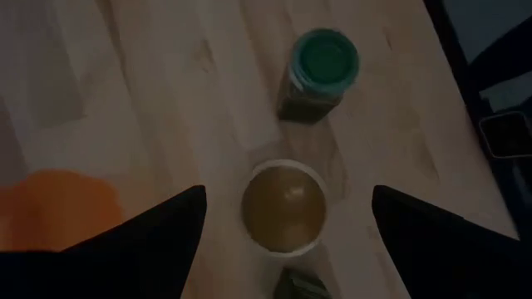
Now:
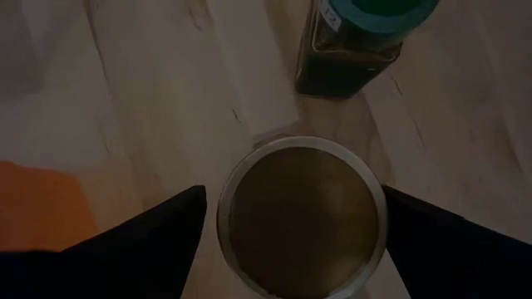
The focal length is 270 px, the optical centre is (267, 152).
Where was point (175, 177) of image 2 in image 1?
[188, 183]
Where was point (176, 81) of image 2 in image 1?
[188, 111]
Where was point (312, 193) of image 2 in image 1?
[288, 184]
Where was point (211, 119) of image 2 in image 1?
[215, 139]
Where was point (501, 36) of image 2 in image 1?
[421, 79]
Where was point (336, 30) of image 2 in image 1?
[301, 90]
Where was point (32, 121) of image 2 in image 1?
[75, 142]
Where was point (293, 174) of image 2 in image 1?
[277, 173]
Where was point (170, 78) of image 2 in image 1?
[184, 109]
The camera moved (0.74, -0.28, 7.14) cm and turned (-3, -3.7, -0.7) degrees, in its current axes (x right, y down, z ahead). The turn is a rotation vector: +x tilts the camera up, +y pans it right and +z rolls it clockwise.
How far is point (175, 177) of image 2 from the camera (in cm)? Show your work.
Same point in image 1: (188, 183)
Lens distortion: small
Without the rotation = (188, 183) rotated by (3, 3.7, 0.7) degrees = (207, 168)
Shift in x = 207 - 175 = 32 px
Pixels from centre = 207 - 267 = -60 px
Depth = (focal length · move right - pixels from centre · move ahead) / shift = (270 · 0.74 - (-60) · 7.14) / 32 = (199.8 - (-428.4)) / 32 = 628.2 / 32 = 19.6 cm
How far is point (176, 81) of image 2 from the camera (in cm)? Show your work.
Same point in image 1: (188, 111)
Lens distortion: small
Without the rotation = (188, 111) rotated by (3, 3.7, 0.7) degrees = (207, 96)
Shift in x = 207 - 176 = 31 px
Pixels from centre = 207 - 267 = -60 px
Depth = (focal length · move right - pixels from centre · move ahead) / shift = (270 · 0.74 - (-60) · 7.14) / 31 = (199.8 - (-428.4)) / 31 = 628.2 / 31 = 20.3 cm
